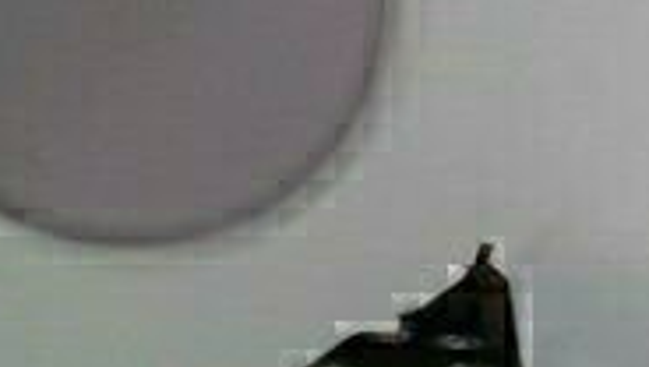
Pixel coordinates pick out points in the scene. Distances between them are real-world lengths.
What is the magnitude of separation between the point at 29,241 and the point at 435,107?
20.8 cm

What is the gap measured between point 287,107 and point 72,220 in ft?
0.37

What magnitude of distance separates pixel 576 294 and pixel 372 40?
6.30 inches

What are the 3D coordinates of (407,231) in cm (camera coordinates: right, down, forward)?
(4.1, 2.3, 53.4)

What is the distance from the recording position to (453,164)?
1.739ft

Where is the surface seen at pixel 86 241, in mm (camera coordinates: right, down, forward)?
(-111, 27, 533)

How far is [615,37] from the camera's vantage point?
51.8cm

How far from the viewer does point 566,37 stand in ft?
1.71

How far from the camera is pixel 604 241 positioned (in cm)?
52.5

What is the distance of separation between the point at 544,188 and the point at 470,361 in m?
0.41

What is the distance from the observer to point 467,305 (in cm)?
14.3

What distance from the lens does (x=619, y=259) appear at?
0.53 meters

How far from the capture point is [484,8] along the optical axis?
52.4cm

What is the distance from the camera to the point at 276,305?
21.29 inches

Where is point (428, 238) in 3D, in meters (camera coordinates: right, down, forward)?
(0.051, 0.027, 0.534)

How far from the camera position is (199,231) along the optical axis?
0.53 m
